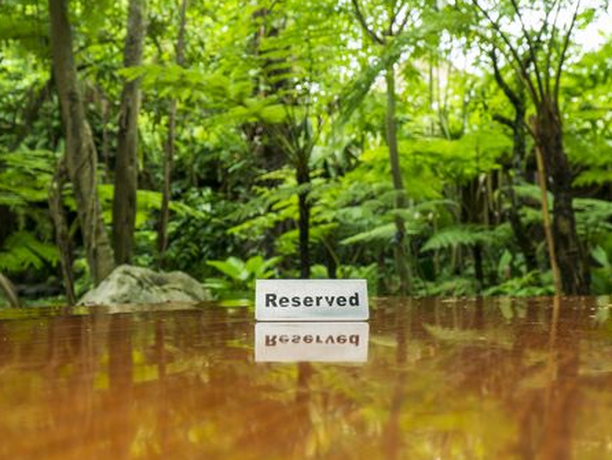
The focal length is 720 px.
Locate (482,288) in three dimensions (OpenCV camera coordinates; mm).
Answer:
(898, 298, 3675)

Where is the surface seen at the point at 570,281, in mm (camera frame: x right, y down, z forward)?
(795, 155, 2170)

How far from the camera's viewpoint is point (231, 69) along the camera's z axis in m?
3.25

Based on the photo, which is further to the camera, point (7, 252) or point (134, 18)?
point (7, 252)

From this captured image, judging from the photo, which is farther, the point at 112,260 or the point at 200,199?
the point at 200,199

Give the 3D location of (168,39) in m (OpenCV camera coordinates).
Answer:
(-0.88, -1.22, 4.59)

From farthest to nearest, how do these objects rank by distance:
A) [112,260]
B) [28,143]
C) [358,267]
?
[28,143], [358,267], [112,260]

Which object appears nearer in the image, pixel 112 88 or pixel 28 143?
pixel 112 88

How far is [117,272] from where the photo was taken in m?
2.46

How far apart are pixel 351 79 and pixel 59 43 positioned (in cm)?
124

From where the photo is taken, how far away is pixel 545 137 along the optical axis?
7.19ft

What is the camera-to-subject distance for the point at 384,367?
388 mm

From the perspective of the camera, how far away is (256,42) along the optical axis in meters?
4.37

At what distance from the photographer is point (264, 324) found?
0.66 m

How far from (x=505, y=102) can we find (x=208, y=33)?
2.34m

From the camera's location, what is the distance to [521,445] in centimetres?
22

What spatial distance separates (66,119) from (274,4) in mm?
1172

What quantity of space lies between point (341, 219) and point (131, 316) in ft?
10.7

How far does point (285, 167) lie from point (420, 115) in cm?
92

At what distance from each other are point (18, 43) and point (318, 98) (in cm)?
159

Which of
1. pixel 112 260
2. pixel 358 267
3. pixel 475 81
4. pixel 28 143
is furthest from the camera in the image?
pixel 28 143

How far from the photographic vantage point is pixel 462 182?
151 inches

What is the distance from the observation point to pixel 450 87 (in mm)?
4421
